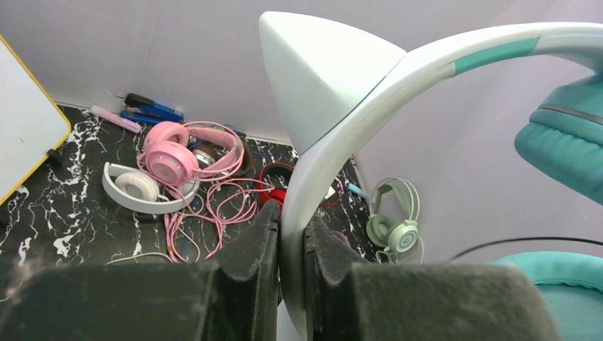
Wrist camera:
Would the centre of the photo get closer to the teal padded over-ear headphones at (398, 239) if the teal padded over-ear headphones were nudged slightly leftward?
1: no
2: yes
2
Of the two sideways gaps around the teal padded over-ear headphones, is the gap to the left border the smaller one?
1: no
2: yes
1
